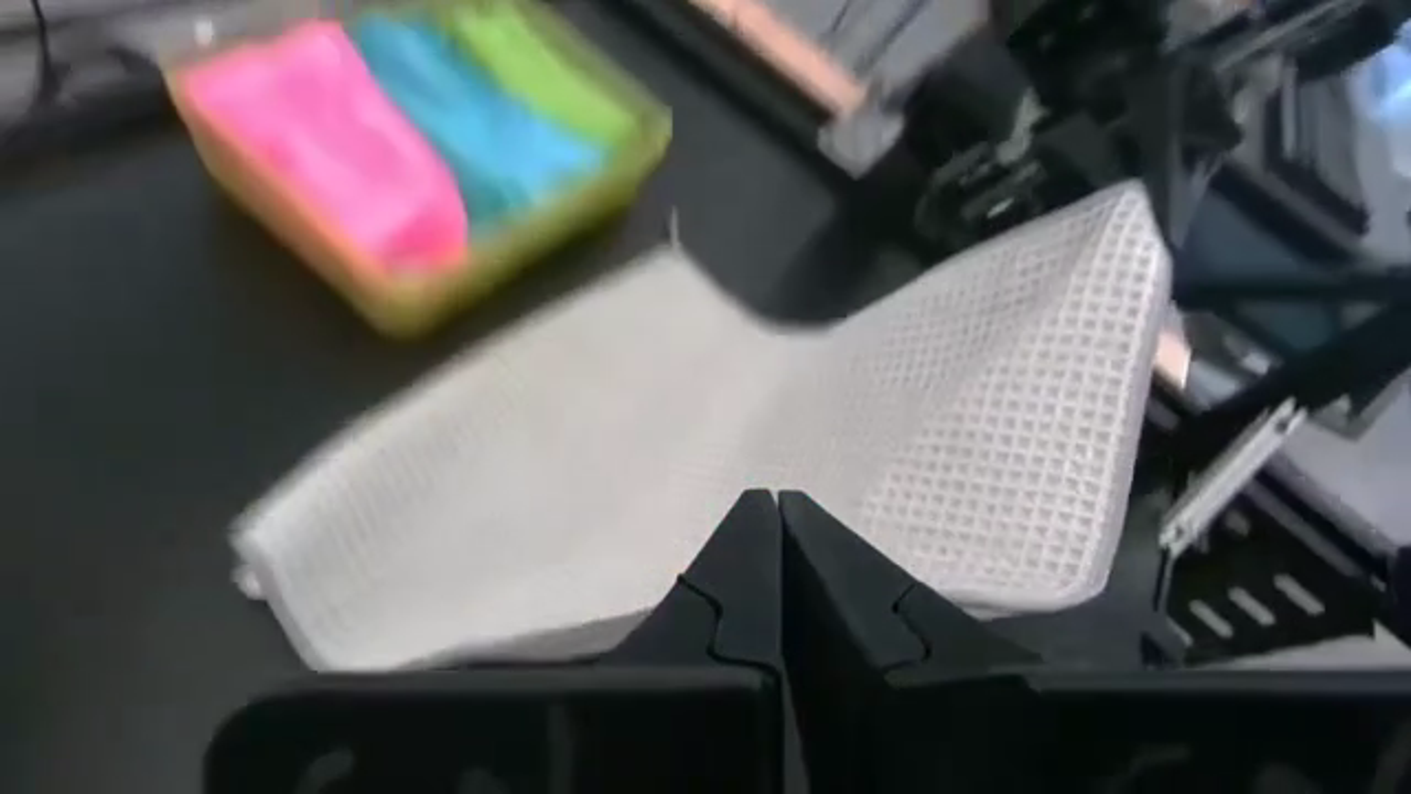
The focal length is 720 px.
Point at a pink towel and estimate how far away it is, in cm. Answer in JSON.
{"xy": [287, 91], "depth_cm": 40.0}
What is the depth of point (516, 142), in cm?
46.3
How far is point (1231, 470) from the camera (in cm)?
57.3
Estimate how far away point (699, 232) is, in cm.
55.9
